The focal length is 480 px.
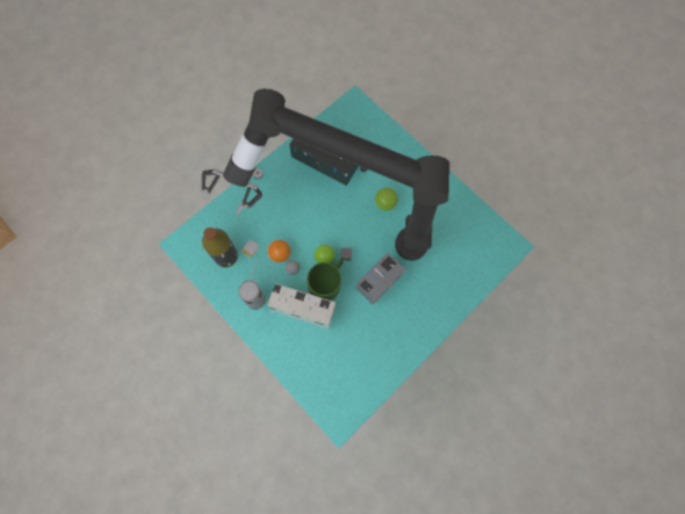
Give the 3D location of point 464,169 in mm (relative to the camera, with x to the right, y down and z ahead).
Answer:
(545, -390, 2146)

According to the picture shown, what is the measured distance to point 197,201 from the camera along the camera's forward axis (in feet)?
6.759

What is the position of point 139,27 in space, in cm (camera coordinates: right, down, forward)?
(-98.7, -111.9, 229.6)

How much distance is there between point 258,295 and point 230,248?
0.153 m

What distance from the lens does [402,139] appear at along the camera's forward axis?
4.844 ft

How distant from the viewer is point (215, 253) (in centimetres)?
120.8

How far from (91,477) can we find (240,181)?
4.387 ft

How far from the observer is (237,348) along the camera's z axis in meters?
1.897

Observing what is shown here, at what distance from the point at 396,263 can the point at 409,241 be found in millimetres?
83

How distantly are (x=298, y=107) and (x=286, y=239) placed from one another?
1.050 metres

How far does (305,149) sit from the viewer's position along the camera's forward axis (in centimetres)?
136.8

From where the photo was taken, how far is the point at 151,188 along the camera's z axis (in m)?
2.069

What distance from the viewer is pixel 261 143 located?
1.072 meters

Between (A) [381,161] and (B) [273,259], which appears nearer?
(A) [381,161]

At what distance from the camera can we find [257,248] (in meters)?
1.356

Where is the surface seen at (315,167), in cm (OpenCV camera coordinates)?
(-8.3, -26.7, 142.3)

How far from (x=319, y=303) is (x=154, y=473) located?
3.476ft

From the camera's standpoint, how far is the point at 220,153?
2126 millimetres

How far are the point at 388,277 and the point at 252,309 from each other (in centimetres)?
37.8
